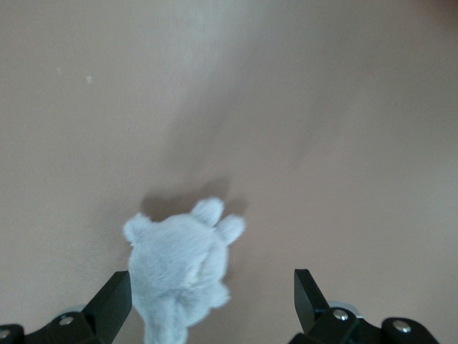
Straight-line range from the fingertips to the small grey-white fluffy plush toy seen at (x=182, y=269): 51 mm.
